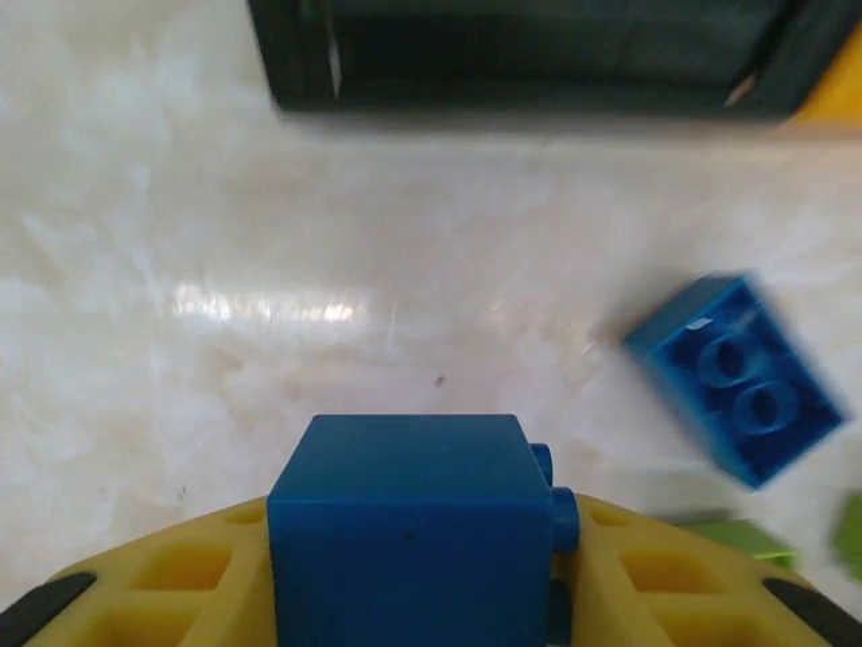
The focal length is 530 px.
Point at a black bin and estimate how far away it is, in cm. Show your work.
Position in the image: (525, 54)
Endpoints: (263, 59), (834, 59)
Apparent size = 834 − 263 = 571 px
Real size ≈ 11.8 cm
Depth = focal length × real size / apparent size = 530 × 11.8 / 571 = 11.0 cm
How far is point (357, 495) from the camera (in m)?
0.071
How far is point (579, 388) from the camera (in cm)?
15.5
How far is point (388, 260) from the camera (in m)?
0.151
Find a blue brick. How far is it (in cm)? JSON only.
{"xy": [411, 526], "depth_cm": 7.0}
